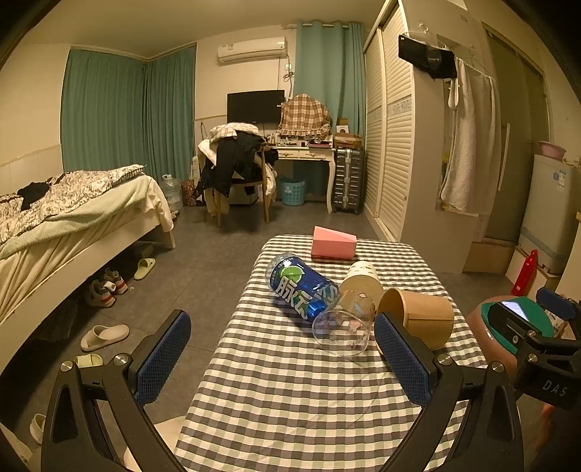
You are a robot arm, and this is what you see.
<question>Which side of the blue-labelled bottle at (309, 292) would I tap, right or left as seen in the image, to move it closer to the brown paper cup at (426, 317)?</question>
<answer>left</answer>
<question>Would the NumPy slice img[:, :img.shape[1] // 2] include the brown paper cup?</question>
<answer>no</answer>
